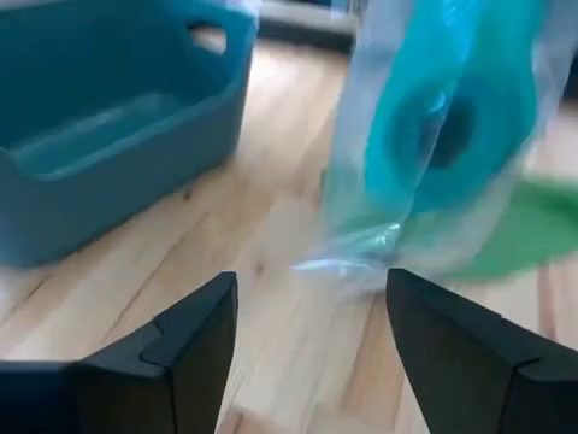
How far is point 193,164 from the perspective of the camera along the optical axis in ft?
1.084

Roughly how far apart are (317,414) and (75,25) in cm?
39.2

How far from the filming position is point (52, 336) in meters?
0.235

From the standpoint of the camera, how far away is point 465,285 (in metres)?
0.289

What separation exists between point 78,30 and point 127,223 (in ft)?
0.673

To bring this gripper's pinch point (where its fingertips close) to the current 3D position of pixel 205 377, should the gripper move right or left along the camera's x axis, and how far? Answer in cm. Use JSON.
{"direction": "left", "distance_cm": 2.1}

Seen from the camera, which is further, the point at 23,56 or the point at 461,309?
the point at 23,56

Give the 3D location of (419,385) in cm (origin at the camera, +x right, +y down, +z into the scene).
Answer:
(2.8, 3.7, 8.6)

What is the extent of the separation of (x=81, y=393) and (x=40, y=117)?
1.368ft

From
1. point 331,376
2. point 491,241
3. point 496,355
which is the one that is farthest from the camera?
point 491,241

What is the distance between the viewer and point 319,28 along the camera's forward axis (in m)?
0.605

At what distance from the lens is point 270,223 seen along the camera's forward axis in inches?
12.62

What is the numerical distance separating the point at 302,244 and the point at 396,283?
0.688ft

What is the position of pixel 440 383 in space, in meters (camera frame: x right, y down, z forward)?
(0.029, 0.033, 0.077)

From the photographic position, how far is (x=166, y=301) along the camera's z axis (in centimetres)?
26.0

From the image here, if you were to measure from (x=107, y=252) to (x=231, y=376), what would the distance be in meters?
0.136

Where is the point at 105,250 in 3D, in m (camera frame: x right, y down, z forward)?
(-0.139, 0.025, 0.288)

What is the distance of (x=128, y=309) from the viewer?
253 mm

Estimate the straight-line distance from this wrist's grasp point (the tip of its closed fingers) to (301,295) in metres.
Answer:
0.166

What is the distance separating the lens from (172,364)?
5.6 centimetres

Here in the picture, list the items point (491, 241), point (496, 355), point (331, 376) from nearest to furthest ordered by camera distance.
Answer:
point (496, 355) → point (331, 376) → point (491, 241)

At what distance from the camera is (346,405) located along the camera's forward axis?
0.220m

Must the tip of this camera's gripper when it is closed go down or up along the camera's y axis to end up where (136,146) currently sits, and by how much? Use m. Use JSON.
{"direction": "up", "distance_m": 0.068}

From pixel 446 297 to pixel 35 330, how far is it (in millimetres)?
252

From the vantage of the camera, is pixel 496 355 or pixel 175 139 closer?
pixel 496 355

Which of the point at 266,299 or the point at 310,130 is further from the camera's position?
the point at 310,130

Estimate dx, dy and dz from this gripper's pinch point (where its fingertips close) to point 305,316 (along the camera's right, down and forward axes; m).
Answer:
(0.005, 0.046, 0.150)
